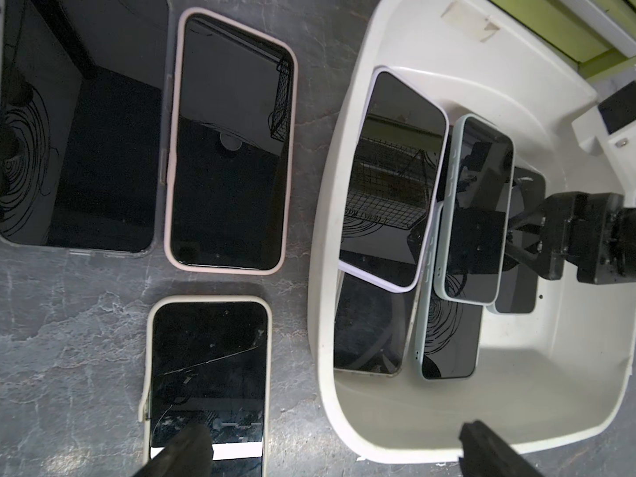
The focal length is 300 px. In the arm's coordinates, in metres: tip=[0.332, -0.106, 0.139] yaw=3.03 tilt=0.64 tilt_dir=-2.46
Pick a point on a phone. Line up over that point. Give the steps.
Phone: pixel (393, 182)
Where the gripper would land: (253, 341)
Error right in the image: about 0.099 m
Error up in the image: about 0.106 m
Image right, in the arm's axes = (cos(yaw), sin(yaw)) = (cos(3.03), sin(3.03)) = (-0.994, 0.111)
Image up, in the arm's axes = (-sin(yaw), cos(yaw)) = (-0.111, -0.994)
Move = error right * image right + error up * image up = 0.099 * (-0.994, 0.111) + 0.106 * (-0.111, -0.994) = (-0.110, -0.094) m
Goal = tip + move = (0.332, -0.106) + (-0.110, -0.094) = (0.222, -0.200) m
Distance to move = sqrt((-0.110)^2 + (-0.094)^2) = 0.145 m
Lined up before the move (within 0.02 m)? 0.145 >= 0.02, so no
